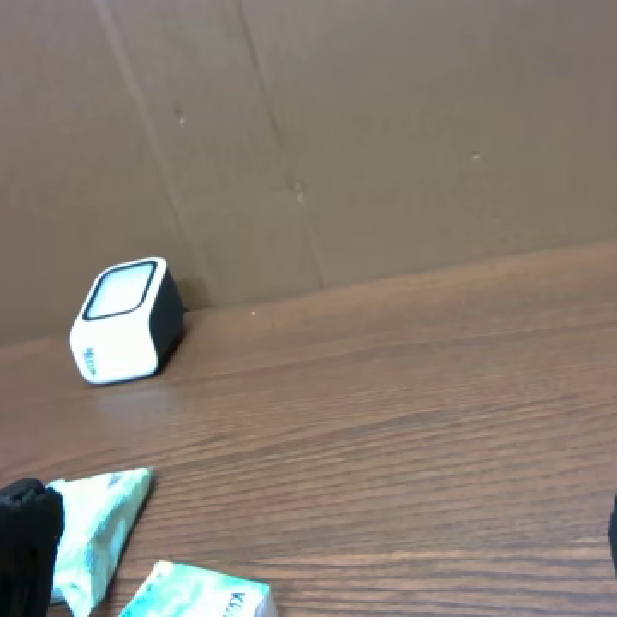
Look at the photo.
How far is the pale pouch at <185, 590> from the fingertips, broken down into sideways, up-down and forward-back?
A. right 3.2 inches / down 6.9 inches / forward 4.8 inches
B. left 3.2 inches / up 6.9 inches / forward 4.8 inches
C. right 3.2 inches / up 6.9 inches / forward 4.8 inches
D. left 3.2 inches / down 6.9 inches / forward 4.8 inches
D
